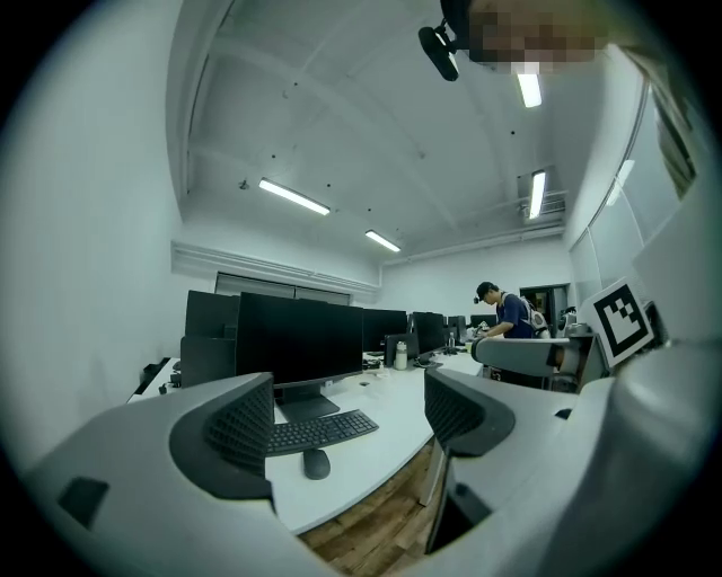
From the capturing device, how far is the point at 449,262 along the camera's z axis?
417.3 centimetres

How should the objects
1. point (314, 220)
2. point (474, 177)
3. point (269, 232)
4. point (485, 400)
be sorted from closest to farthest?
point (485, 400) < point (474, 177) < point (269, 232) < point (314, 220)

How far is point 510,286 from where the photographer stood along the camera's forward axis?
3.123 metres

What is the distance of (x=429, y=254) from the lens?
14.273ft

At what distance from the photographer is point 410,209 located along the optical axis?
3449 mm

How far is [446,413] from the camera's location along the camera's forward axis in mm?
63

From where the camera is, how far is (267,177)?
2473 millimetres

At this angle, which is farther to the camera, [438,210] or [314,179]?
[438,210]

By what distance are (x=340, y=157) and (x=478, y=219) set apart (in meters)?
3.475

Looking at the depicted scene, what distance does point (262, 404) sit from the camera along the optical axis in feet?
0.216

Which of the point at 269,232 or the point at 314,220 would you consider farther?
the point at 314,220

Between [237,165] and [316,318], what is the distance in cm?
301.9

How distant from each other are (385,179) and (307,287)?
301.6cm

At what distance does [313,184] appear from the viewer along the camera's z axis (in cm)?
274.6

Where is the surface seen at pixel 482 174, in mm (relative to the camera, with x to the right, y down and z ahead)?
(2199, -2058, 2307)

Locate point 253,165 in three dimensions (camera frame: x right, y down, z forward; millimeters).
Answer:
(-1723, -2025, 2149)

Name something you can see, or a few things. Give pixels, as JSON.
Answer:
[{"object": "mouse", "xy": [316, 462]}]

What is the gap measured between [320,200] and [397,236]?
2307 mm
